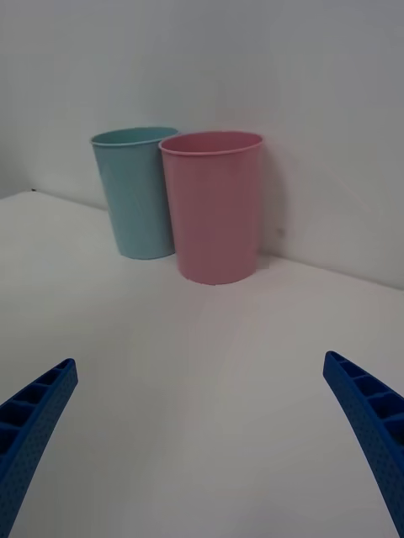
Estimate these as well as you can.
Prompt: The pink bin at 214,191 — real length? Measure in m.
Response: approximately 0.262 m

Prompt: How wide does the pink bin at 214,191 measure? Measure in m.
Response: approximately 0.143 m

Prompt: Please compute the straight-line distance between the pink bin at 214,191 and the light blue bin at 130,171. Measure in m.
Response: approximately 0.171 m

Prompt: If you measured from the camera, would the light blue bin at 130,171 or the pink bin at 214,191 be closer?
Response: the pink bin

